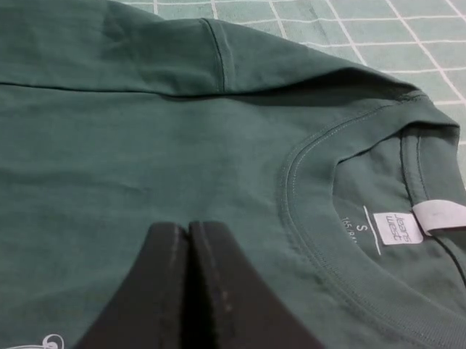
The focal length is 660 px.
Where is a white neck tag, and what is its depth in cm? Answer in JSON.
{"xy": [398, 226], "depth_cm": 32.2}
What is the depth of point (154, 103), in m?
0.42
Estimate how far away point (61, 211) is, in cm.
33.7
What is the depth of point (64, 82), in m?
0.44
